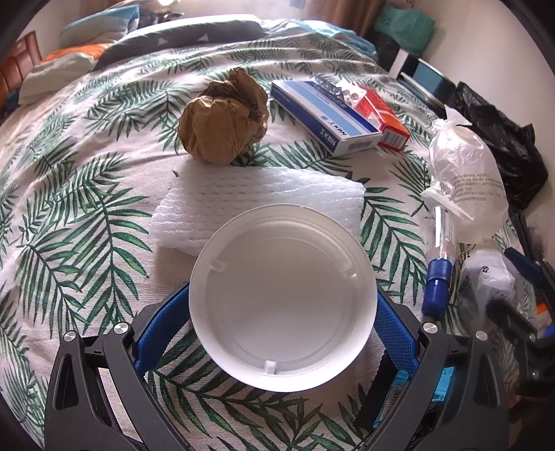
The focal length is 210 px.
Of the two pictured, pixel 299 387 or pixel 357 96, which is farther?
pixel 357 96

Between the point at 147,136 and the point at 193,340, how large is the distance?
193 millimetres

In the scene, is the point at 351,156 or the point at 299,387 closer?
the point at 299,387

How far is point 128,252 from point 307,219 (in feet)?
0.37

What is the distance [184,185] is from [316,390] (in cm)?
14.7

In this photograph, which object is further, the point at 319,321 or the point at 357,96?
the point at 357,96

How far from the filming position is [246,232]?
9.8 cm

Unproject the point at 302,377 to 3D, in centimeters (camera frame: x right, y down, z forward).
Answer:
(1.1, 6.1, 7.0)

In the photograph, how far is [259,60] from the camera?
1.171ft

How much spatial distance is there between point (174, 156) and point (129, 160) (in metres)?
0.05

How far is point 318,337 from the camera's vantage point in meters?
0.08

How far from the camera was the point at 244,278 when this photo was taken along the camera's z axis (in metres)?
0.09

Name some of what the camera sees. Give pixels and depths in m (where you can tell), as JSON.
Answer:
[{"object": "crumpled brown paper ball", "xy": [223, 118], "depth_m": 0.120}, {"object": "leaf-print bedspread", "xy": [69, 194]}, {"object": "white round plastic cup", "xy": [282, 299], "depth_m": 0.092}, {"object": "white plastic bag", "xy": [464, 187]}, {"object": "blue-capped tube", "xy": [438, 277], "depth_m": 0.115}, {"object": "red box", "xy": [382, 118], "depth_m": 0.197}]

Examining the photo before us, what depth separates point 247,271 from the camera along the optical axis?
0.311ft

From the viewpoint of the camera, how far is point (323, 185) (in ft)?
0.43

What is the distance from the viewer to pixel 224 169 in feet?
0.46

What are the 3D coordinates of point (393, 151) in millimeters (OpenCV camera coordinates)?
(140, -88, 214)

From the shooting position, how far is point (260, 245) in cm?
9.8
